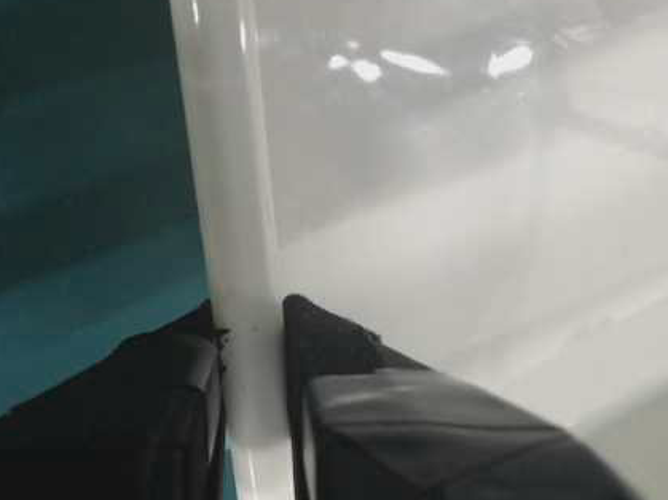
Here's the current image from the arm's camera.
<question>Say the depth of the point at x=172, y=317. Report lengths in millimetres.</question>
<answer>about 166 mm</answer>
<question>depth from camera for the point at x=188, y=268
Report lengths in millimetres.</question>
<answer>about 163 mm</answer>
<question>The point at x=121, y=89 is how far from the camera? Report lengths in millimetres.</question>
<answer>about 144 mm</answer>
